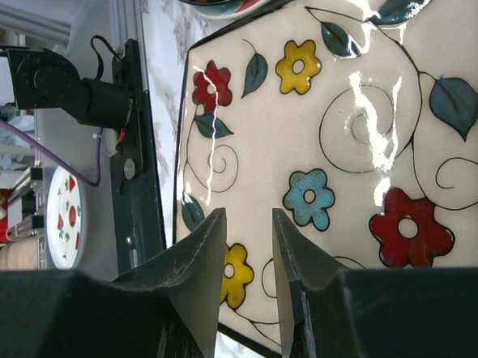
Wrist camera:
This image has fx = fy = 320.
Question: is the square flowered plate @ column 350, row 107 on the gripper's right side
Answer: Yes

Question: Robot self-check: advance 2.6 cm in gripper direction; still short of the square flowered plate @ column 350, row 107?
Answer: Yes

